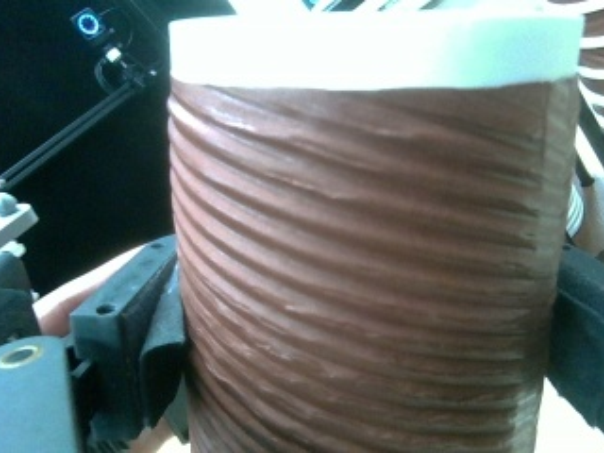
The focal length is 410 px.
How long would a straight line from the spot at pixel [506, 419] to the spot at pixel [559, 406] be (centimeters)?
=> 16.3 cm.
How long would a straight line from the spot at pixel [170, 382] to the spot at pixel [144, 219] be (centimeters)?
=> 138.9 cm.
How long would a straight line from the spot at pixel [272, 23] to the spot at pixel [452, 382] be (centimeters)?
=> 5.3 cm.
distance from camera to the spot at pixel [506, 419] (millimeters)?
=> 63 mm.
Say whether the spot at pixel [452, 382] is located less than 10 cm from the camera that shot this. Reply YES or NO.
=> YES.
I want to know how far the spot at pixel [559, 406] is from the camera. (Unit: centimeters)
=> 18.8 cm.
